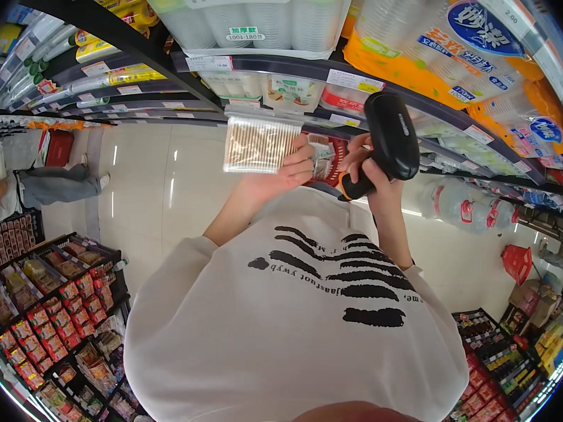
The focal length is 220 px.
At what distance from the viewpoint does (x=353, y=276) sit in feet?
0.83

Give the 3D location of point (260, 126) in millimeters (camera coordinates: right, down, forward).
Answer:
(-28, -111, 270)

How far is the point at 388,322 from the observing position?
0.19 meters

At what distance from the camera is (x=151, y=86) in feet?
1.56

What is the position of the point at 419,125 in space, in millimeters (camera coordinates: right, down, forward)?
(403, -246, 500)

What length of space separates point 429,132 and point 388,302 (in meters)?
0.55

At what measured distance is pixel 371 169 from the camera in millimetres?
223

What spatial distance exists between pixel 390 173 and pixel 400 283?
0.453 ft

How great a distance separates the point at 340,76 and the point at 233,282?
14.09 inches

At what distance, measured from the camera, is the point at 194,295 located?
207 millimetres

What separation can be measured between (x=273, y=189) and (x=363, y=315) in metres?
0.22

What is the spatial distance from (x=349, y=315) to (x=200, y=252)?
0.25 metres

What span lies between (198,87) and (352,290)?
566 millimetres

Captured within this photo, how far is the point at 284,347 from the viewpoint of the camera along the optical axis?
167mm

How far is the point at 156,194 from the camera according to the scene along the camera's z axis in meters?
1.35

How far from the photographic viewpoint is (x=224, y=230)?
35.3cm

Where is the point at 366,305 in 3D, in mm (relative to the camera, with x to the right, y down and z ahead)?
(98, 110, 219)

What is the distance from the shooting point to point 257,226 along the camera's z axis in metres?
0.34
